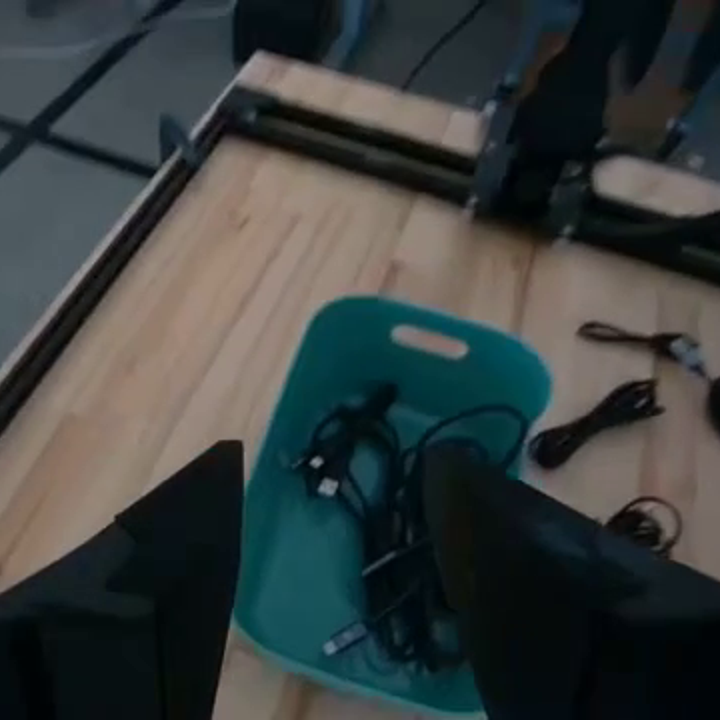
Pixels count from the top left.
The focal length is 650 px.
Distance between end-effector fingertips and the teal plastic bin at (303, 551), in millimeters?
Close to 425 millimeters.
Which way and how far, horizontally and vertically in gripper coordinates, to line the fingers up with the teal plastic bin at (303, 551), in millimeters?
You'd move 2 millimeters right and 258 millimeters down.
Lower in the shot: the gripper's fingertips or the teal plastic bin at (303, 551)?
In the shot, the teal plastic bin at (303, 551) appears lower than the gripper's fingertips.
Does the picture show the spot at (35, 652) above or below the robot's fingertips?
In the picture, the spot at (35, 652) is below the robot's fingertips.
